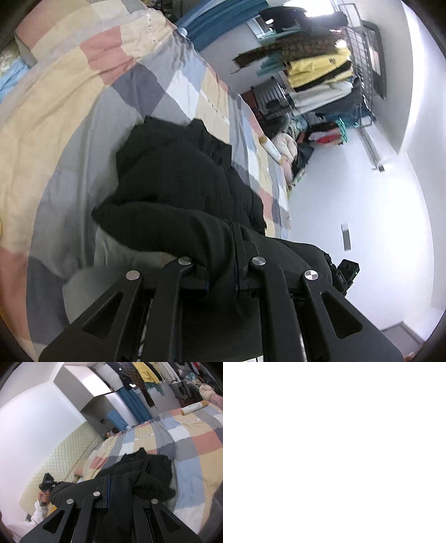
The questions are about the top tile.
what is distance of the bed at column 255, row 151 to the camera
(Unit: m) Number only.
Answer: 1.02
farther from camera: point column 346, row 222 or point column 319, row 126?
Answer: point column 319, row 126
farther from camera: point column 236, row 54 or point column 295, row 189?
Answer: point column 295, row 189
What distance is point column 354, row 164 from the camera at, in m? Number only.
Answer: 1.87
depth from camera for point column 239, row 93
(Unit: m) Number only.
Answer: 2.40
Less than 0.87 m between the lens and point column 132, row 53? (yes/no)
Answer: Yes.
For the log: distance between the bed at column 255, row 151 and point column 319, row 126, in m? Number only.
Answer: 1.58
